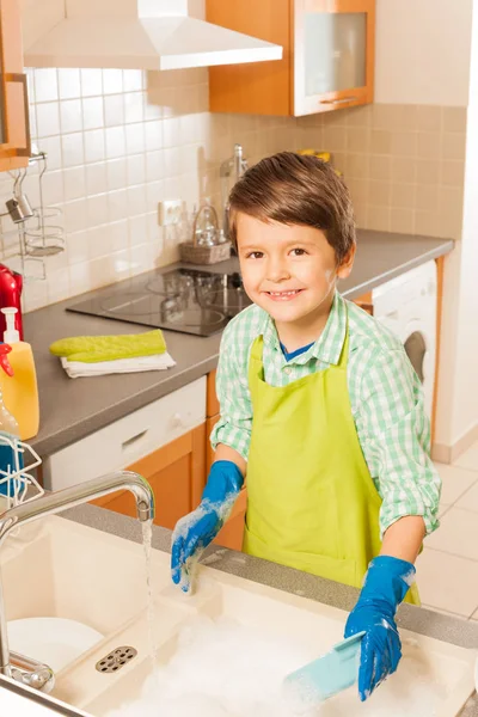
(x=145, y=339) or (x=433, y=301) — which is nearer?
(x=145, y=339)

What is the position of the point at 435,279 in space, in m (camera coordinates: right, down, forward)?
(0.75, -0.30, 3.68)

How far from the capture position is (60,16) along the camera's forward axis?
2.59 m

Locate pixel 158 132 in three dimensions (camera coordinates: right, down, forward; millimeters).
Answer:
(-269, -756, 3238)

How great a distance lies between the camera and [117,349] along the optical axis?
2.43 metres

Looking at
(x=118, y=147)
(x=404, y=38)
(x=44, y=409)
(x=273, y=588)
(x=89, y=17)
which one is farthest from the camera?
(x=404, y=38)

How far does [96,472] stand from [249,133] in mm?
1915

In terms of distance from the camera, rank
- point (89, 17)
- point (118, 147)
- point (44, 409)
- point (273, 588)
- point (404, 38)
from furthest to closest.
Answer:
point (404, 38)
point (118, 147)
point (89, 17)
point (44, 409)
point (273, 588)

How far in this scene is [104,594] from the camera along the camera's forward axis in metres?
1.52

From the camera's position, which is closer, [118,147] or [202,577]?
[202,577]

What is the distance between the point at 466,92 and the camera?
3.57m

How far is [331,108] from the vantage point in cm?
351

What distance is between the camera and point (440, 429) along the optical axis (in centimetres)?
396

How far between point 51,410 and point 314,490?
0.78 meters

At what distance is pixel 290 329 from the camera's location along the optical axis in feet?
5.19

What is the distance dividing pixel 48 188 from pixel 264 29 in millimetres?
973

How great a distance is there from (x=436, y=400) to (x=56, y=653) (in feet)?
9.03

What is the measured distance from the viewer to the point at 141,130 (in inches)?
124

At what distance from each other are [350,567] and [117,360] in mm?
984

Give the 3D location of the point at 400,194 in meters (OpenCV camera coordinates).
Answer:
(0.64, -0.65, 3.82)

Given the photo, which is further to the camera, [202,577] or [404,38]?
[404,38]

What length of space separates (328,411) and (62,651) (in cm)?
54

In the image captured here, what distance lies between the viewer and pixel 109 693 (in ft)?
3.98
